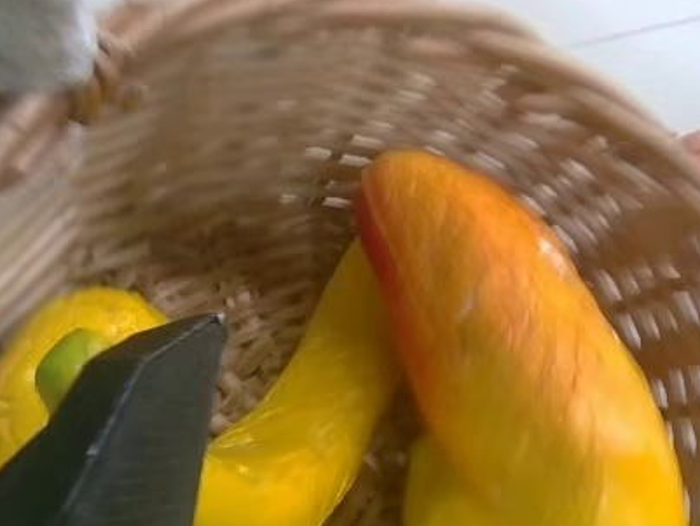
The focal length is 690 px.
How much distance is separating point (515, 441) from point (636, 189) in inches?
3.13

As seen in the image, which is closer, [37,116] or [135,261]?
[37,116]

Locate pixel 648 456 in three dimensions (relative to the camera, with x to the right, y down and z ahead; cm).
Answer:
(6.2, 4.0, 13.8)

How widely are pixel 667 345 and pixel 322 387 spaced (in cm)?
9.2

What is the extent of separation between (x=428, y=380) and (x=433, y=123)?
3.13 inches

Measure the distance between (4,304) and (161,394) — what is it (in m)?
0.09

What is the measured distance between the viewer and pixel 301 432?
6.17 inches

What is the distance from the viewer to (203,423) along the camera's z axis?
0.09 metres

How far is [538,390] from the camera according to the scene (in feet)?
0.45

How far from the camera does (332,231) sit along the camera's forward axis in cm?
21.3

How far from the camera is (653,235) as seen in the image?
0.586 ft

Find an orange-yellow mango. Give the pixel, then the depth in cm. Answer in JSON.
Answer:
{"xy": [531, 404], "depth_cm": 13.8}

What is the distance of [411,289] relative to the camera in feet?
0.53

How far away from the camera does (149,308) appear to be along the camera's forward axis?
0.17 metres

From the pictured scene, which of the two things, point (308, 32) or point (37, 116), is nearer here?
point (37, 116)

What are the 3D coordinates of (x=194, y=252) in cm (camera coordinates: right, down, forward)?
(-4.5, -0.3, 20.3)

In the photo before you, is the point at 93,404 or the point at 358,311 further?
the point at 358,311

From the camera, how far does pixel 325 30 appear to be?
0.532 ft
